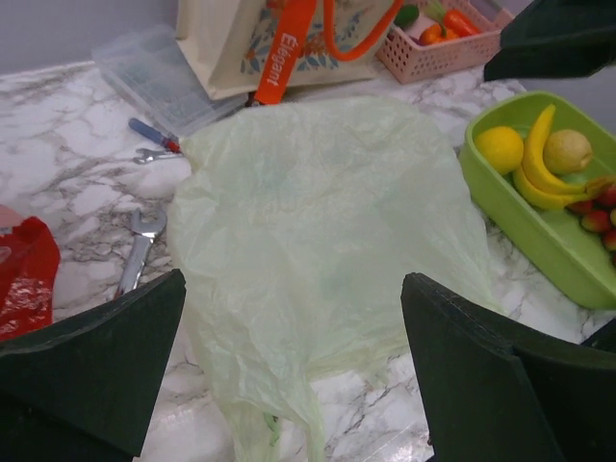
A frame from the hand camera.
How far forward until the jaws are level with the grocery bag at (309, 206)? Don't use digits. two hundred forty-seven millimetres
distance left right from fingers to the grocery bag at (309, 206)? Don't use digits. five millimetres right
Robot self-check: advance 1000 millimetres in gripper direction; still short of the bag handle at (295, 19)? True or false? false
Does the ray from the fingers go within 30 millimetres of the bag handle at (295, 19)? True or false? false
